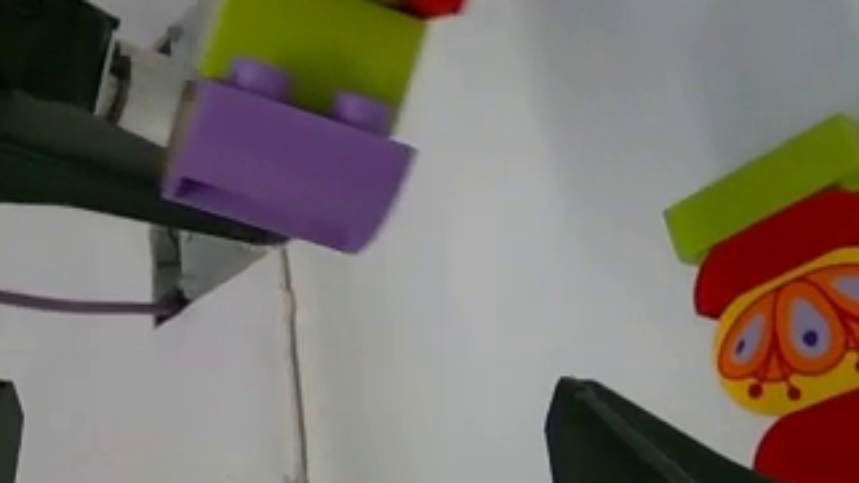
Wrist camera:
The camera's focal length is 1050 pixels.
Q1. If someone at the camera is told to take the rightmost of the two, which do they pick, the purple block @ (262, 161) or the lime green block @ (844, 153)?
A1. the lime green block

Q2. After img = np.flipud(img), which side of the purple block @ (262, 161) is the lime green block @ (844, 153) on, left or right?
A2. right

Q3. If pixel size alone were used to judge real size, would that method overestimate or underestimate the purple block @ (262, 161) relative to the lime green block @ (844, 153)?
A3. overestimate

